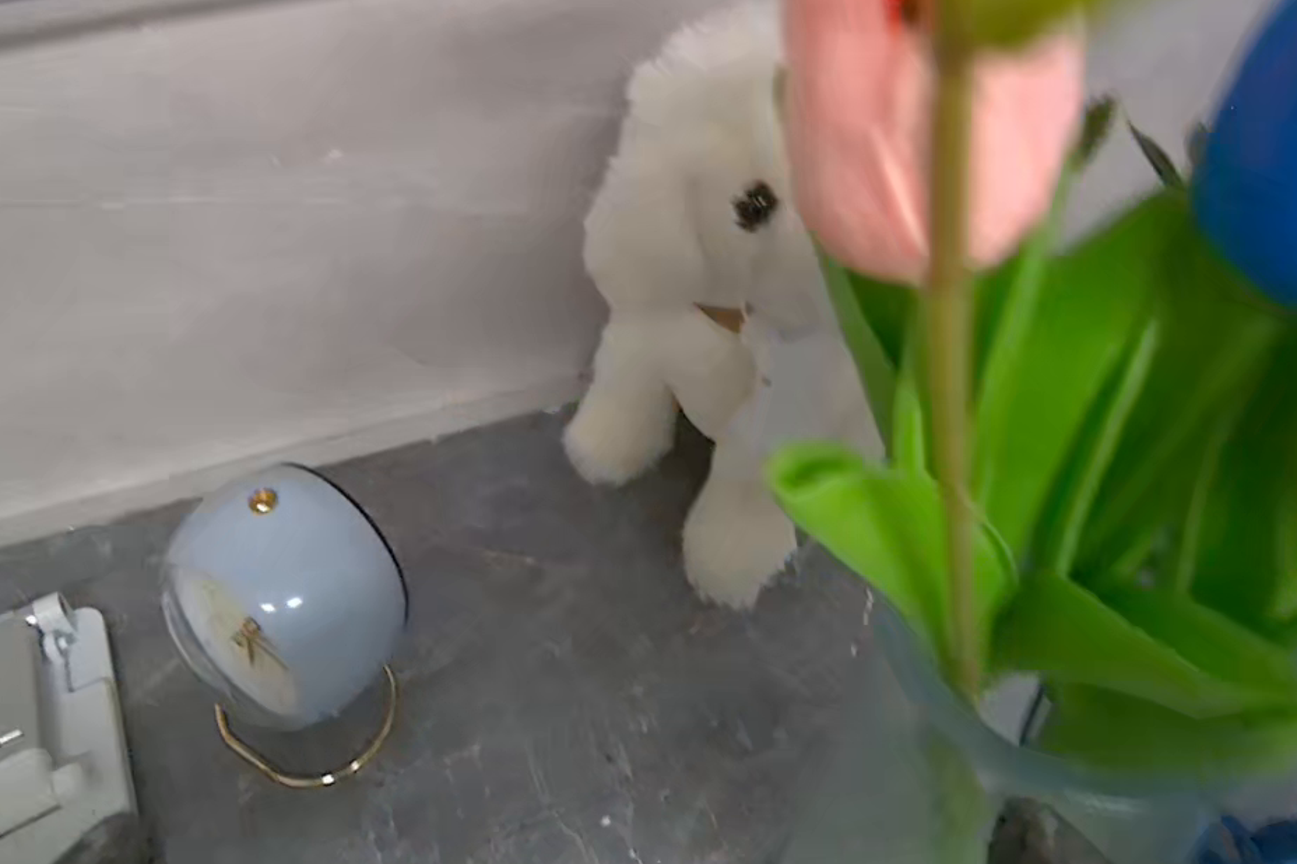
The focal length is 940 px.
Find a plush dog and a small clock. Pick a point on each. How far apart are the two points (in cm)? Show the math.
Plush dog: pixel (699, 292), depth ≈ 35.2 cm
Small clock: pixel (285, 601), depth ≈ 31.7 cm
Difference in the image plane ≈ 17.6 cm
Depth difference = 35.2 − 31.7 = 3.5 cm
Distance = √(difference in the image plane² + depth difference²) = √(17.6² + 3.5²) = 17.9 cm
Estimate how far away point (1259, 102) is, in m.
0.10
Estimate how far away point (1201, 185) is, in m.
0.11
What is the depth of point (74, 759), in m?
0.36
